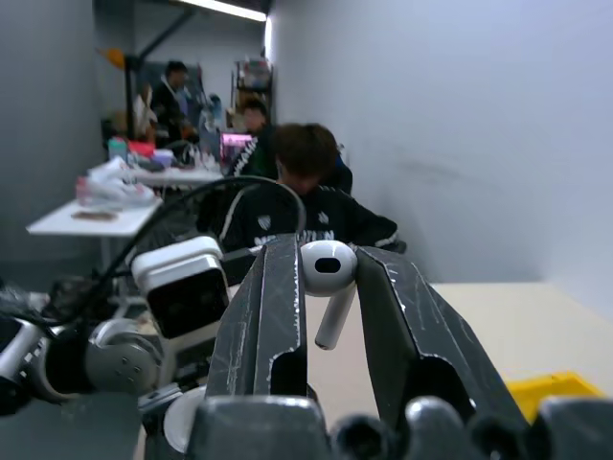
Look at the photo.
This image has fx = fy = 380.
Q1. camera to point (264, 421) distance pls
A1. around 43mm

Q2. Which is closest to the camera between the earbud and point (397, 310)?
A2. point (397, 310)

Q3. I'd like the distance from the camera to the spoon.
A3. not in this picture

